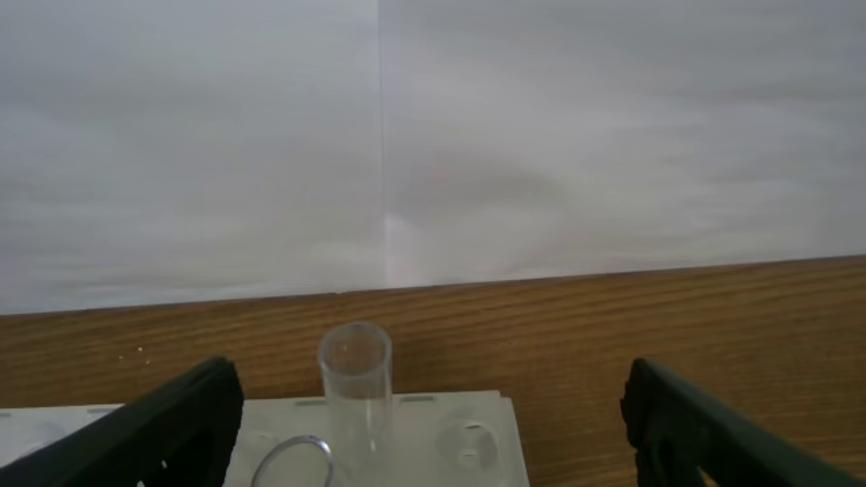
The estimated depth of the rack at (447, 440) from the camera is 135 millimeters.
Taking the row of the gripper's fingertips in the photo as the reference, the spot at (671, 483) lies below it.
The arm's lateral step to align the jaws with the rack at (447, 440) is 4 millimeters right.
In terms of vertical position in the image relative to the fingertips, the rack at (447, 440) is further down.
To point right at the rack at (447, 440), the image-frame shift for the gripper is down.
